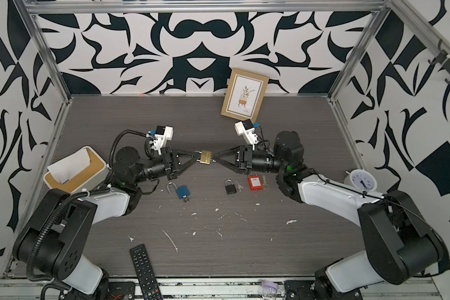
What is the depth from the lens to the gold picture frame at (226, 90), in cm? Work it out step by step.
Actual size ≈ 19.4 cm
Edge pixels: (220, 114), (232, 67)
Apparent size = √((232 − 220)² + (114 − 67)²) = 49 px
Focal length ≈ 280 px
Depth = focal length × actual size ÷ apparent size = 280 × 19.4 ÷ 49 = 110.9 cm
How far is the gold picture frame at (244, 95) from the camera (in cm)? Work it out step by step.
Actual size ≈ 15.1 cm
Edge pixels: (225, 90), (263, 100)
Apparent size = √((263 − 225)² + (100 − 90)²) = 39 px
Depth = focal length × actual size ÷ apparent size = 280 × 15.1 ÷ 39 = 108.4 cm
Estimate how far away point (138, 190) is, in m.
0.710
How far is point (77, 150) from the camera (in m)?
0.964
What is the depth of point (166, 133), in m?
0.789
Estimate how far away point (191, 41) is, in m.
1.085
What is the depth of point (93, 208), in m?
0.489
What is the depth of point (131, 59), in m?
1.135
